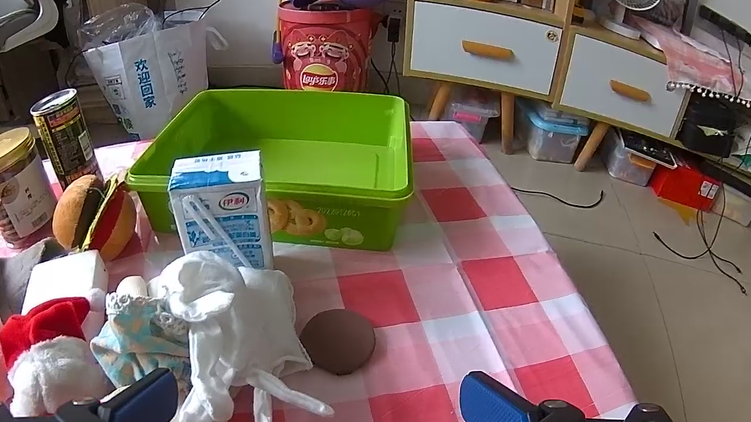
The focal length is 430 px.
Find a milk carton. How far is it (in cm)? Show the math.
Position in the image: (216, 194)
Edges: (175, 220), (267, 208)
Span in the image = √((267 - 175)² + (220 - 208)²) = 93 px
True span ≈ 6.4 cm
Distance = focal length × true span / span in the image = 430 × 6.4 / 93 = 29.6 cm
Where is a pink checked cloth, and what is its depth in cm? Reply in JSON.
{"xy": [471, 291], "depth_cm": 34.4}
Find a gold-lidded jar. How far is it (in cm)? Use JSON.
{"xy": [7, 173], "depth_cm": 34.4}
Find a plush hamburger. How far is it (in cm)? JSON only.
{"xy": [94, 215], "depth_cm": 33.7}
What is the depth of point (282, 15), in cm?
100.4
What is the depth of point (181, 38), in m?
1.030
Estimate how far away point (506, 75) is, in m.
0.913
